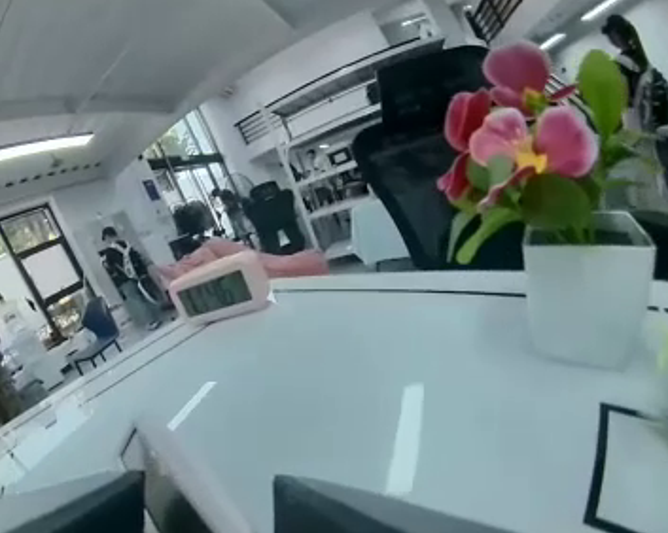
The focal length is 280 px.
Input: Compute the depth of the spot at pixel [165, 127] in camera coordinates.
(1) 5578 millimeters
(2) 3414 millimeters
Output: 2
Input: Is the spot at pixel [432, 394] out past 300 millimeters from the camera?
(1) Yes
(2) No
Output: 2
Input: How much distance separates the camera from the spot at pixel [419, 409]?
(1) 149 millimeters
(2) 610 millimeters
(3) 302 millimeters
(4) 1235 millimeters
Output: 1
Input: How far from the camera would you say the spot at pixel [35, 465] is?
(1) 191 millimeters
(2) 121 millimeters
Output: 2
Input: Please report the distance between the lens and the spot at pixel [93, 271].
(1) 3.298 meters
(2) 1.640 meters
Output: 1
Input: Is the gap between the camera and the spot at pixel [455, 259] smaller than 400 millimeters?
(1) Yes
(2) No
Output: 2
